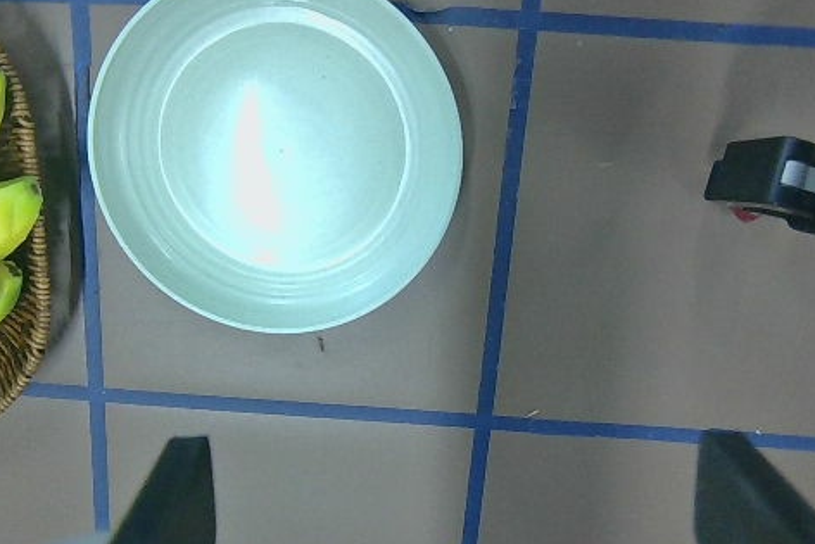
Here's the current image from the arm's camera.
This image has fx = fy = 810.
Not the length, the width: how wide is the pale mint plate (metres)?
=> 0.196
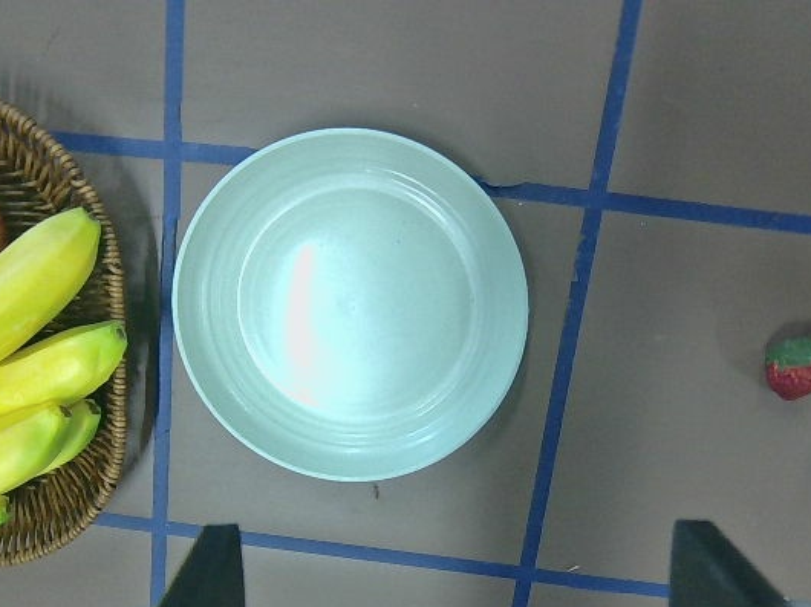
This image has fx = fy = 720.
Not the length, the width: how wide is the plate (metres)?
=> 0.196
